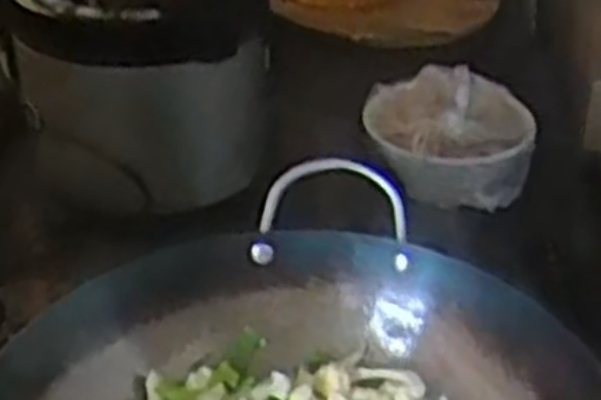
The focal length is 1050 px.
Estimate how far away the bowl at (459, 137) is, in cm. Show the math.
Edge pixels: (365, 131), (537, 131)
Actual size ≈ 16.2 cm
Apparent size = 537 − 365 = 172 px
Depth = focal length × actual size / apparent size = 1050 × 16.2 / 172 = 98.9 cm
